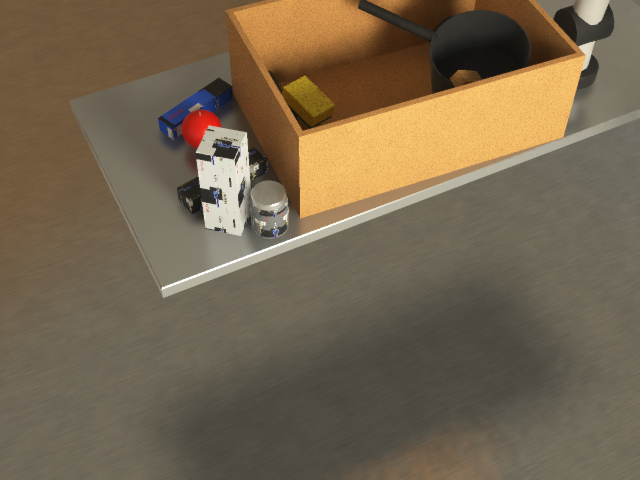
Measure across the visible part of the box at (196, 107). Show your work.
Physical span ≈ 18.3 cm
Edges: (162, 131), (230, 85)
Apparent span = √((230 - 162)² + (131 - 85)²) = 82 px
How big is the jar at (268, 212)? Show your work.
Physical span ≈ 11.2 cm
Edges: (267, 180), (270, 238)
Apparent span = √((270 - 267)² + (238 - 180)²) = 58 px
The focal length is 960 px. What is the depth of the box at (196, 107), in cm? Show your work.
Depth = focal length · physical span / apparent span = 960 · 18.3 / 82 = 214.2 cm
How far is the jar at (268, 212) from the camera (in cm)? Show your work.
Depth = focal length · physical span / apparent span = 960 · 11.2 / 58 = 185.4 cm
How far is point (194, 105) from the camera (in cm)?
204.4
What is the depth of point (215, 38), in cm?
331.1
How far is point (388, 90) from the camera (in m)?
2.128
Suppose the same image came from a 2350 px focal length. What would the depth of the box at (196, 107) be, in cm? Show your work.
Depth = focal length · physical span / apparent span = 2350 · 18.3 / 82 = 524.5 cm
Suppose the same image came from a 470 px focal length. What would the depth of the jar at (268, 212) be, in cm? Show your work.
Depth = focal length · physical span / apparent span = 470 · 11.2 / 58 = 90.8 cm
